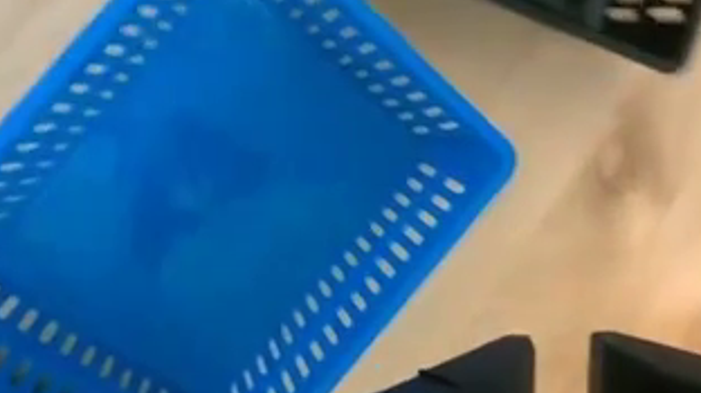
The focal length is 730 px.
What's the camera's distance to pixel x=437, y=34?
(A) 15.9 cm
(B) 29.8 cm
(B)

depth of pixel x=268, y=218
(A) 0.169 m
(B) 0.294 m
(B)

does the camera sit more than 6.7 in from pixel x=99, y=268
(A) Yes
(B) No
(A)

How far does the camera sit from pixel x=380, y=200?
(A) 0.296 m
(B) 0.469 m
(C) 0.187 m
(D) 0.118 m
(A)

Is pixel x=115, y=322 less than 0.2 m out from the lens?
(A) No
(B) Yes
(A)

